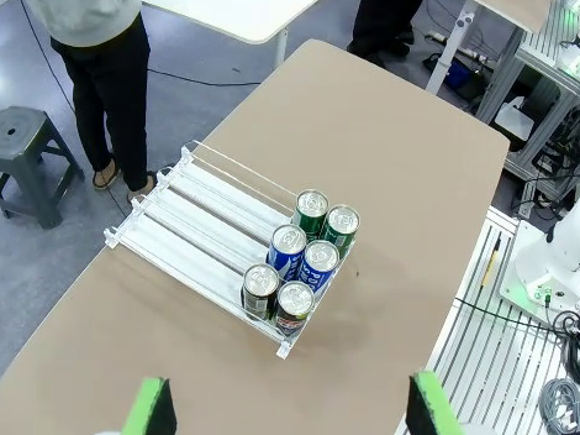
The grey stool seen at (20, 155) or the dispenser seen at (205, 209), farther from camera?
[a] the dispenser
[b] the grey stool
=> b
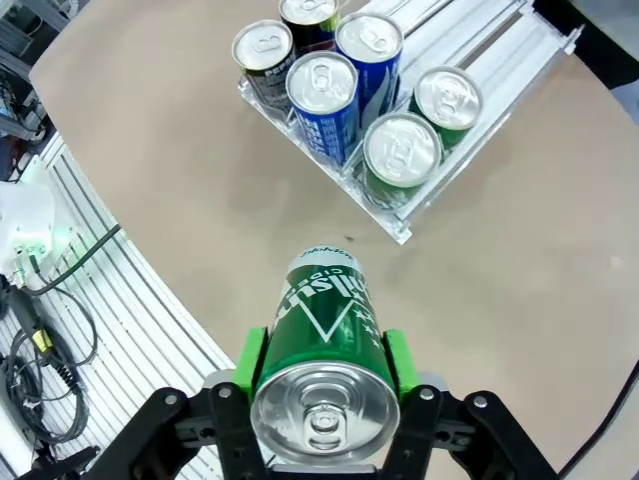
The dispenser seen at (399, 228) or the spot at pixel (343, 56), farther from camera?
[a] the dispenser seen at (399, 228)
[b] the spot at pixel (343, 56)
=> a
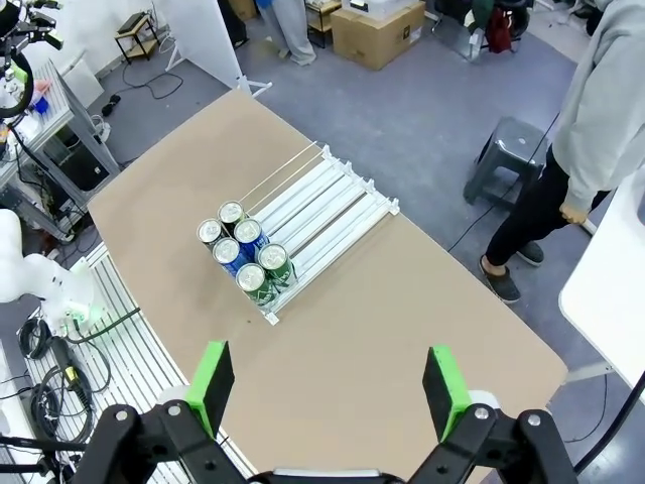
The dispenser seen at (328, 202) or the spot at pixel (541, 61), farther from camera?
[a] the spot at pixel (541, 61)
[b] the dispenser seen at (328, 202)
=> a
